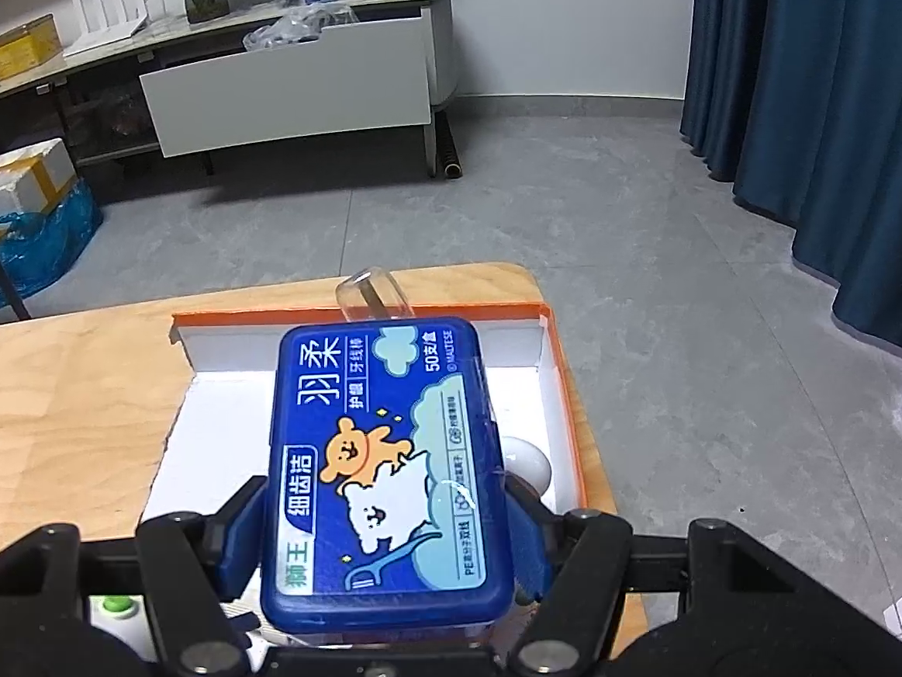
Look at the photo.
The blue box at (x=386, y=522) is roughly 2.1 inches across.
